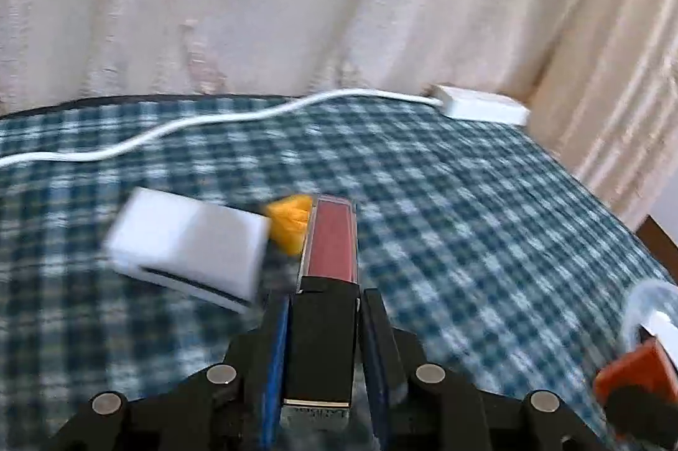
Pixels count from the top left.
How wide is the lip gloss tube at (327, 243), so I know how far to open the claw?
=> 1.9 centimeters
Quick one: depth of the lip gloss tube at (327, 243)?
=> 13.3 centimeters
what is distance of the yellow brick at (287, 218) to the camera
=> 24.0 centimeters
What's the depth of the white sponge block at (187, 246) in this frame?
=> 18.7 centimeters
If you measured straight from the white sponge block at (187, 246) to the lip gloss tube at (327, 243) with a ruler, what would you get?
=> 8.9 centimeters
